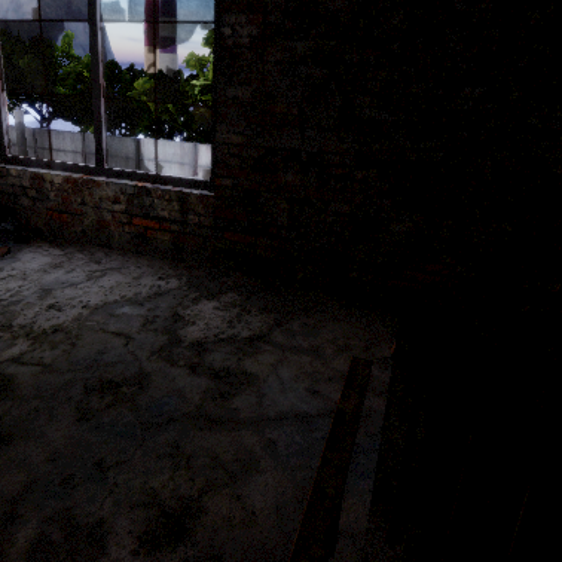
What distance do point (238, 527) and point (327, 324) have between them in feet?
5.95

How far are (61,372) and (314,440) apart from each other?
4.94 ft

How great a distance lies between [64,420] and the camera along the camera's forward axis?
242 centimetres

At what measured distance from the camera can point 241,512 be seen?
80.3 inches

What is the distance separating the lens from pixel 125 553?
1822 mm

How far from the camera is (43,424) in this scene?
7.81ft

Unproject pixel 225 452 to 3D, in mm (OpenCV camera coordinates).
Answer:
(-275, 803, 2330)

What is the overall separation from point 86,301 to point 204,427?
1709 millimetres

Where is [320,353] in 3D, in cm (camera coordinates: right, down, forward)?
(25, 46, 322)

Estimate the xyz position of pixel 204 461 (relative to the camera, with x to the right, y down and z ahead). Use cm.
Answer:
(-36, 82, 227)

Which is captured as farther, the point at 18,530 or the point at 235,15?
the point at 235,15

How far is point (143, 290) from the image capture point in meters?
3.87

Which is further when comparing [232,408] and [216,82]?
[216,82]

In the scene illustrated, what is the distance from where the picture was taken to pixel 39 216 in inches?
189

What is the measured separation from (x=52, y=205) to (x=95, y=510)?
11.8 feet

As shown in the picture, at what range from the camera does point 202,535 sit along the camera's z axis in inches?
75.7

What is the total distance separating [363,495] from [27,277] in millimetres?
3211

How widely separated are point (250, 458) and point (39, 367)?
4.64ft

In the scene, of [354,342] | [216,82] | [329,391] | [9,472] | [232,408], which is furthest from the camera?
[216,82]

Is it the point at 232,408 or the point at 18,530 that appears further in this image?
the point at 232,408

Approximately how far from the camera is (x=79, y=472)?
2.14m

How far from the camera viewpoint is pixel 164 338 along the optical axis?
322 cm

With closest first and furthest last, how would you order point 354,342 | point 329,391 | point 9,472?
point 9,472
point 329,391
point 354,342
